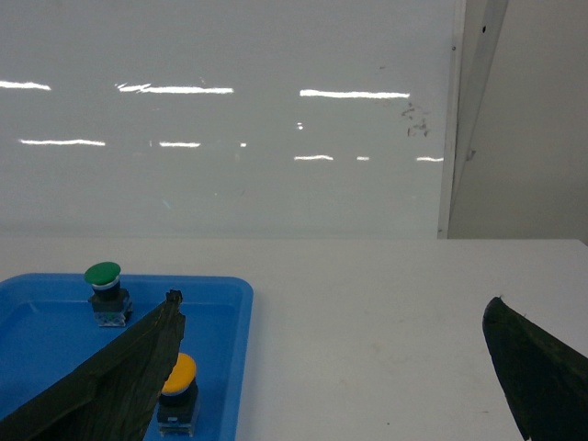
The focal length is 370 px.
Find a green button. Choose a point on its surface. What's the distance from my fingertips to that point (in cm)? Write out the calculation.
Where the fingertips would meet: at (333, 314), depth ≈ 10.1 cm
Green button: at (104, 277), depth ≈ 41.2 cm
Ahead = object depth - fingertip depth = 41.2 - 10.1 = 31.1 cm
Right of the fingertips ≈ -22.9 cm
Down from the fingertips ≈ 2.9 cm
Straight-line distance = √(ahead² + right² + down²) = √(31.1² + (-22.9)² + 2.9²) = 38.7 cm
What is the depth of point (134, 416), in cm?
7.8
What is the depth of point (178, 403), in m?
0.313
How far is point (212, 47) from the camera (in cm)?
58.9
